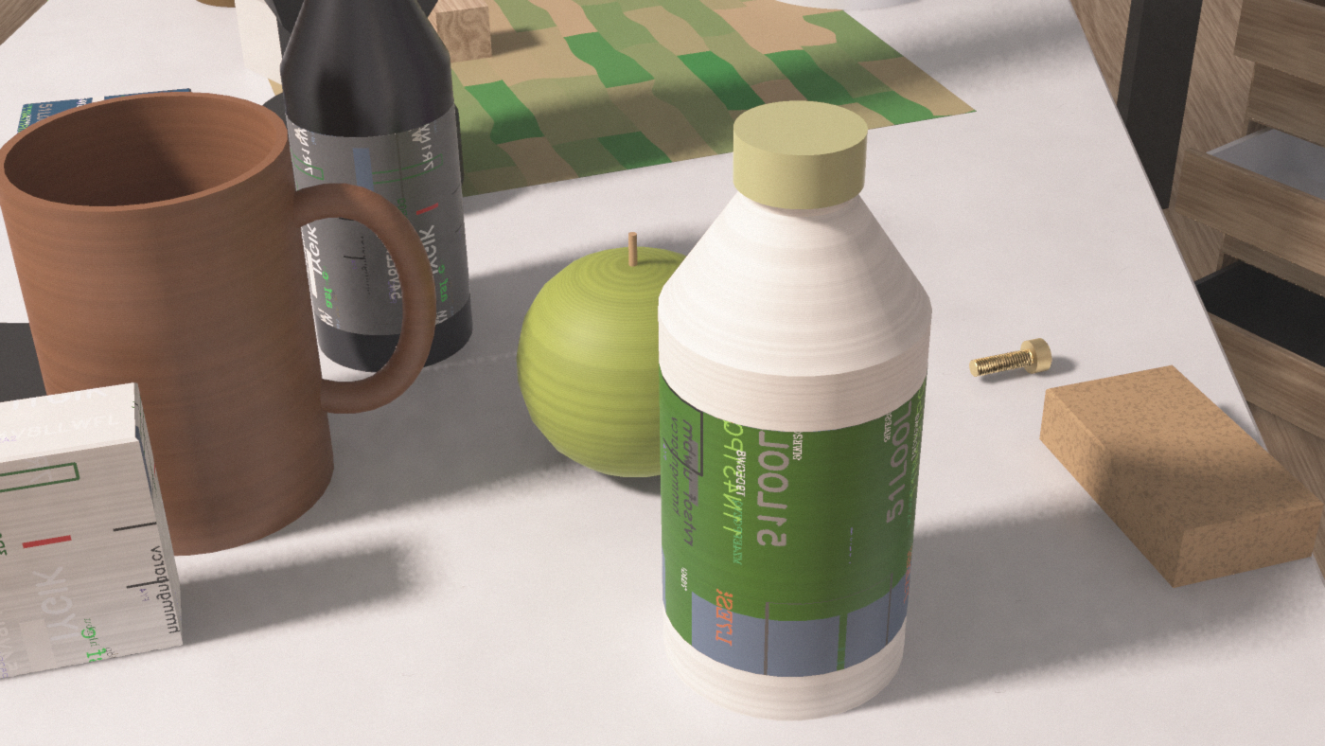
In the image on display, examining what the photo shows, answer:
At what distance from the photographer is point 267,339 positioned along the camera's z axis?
0.468m

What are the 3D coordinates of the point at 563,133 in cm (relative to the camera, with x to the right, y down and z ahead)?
(-4.4, -10.6, 73.7)

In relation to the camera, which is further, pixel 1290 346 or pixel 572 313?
pixel 1290 346

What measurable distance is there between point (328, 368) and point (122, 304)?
135 mm

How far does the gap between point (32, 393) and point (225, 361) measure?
0.123m

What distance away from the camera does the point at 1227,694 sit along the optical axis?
1.420 ft

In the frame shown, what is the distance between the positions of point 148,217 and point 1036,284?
0.329 meters

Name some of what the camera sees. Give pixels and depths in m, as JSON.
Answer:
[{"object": "mug", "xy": [199, 296], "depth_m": 0.447}, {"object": "box", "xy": [1179, 475], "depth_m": 0.480}]

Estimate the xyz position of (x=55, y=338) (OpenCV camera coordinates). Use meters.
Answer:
(-0.165, -0.009, 0.456)

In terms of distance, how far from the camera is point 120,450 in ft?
1.370

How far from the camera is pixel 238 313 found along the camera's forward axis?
0.457 meters

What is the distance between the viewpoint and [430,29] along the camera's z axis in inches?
21.00

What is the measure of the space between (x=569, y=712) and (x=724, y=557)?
6.3 centimetres

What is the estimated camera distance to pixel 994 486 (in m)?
0.511

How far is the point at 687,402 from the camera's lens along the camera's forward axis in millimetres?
390

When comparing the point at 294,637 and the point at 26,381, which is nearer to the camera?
the point at 294,637

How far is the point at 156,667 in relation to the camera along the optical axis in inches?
17.58
